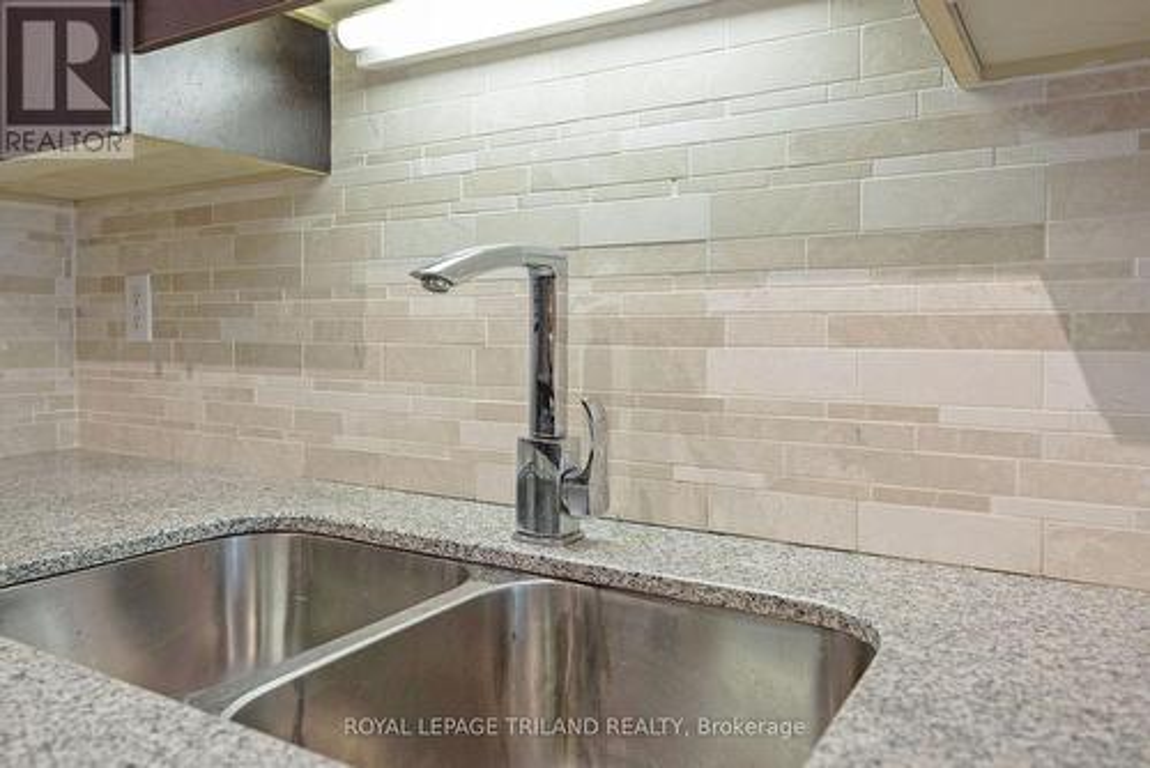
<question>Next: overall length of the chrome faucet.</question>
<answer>9.7 inches.</answer>
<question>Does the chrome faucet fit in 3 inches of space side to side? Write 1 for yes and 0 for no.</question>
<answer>1</answer>
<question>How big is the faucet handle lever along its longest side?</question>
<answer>3.6 inches.</answer>
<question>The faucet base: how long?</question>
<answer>2.3 inches.</answer>
